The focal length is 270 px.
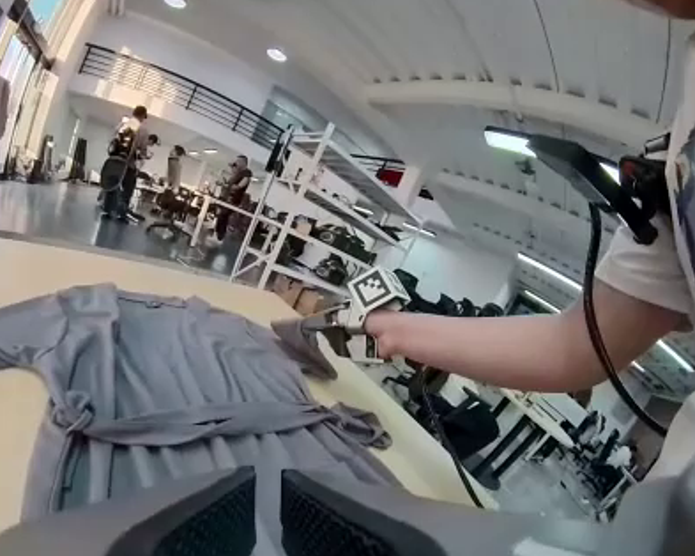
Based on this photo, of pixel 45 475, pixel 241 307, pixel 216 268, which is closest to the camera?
pixel 45 475

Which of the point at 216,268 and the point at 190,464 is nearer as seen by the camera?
the point at 190,464

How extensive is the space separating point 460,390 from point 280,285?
199.7 cm

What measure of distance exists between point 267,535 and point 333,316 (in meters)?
0.366

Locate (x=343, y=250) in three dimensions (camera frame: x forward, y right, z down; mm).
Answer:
(3219, -37, -320)

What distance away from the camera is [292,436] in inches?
12.66

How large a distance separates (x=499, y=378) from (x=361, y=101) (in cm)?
341.9

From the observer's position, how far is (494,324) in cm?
35.8

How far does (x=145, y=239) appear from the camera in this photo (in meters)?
2.712

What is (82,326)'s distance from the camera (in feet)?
0.869

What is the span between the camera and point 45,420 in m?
0.122

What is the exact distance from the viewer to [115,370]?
9.27 inches

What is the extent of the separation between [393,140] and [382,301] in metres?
3.702

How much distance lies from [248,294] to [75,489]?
79.8 centimetres

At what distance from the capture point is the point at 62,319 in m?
0.255

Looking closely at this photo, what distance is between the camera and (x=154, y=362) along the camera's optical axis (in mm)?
301

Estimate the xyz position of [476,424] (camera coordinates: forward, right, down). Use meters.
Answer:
(1.745, 0.982, 0.972)

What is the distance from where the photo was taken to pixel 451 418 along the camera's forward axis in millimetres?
1719

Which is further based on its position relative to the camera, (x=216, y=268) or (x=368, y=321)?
(x=216, y=268)

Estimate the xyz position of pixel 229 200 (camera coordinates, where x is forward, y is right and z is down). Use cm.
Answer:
(398.5, -178.9, -129.1)

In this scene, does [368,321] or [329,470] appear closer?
[329,470]

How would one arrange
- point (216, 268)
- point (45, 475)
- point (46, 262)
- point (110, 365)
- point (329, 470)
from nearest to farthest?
point (45, 475)
point (110, 365)
point (329, 470)
point (46, 262)
point (216, 268)

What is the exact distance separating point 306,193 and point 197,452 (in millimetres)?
2639
